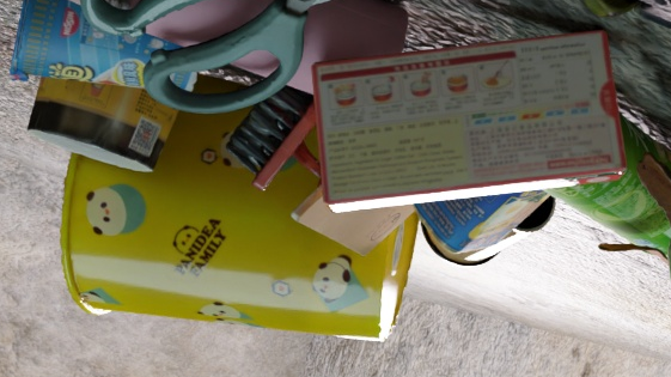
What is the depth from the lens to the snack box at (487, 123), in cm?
57.3
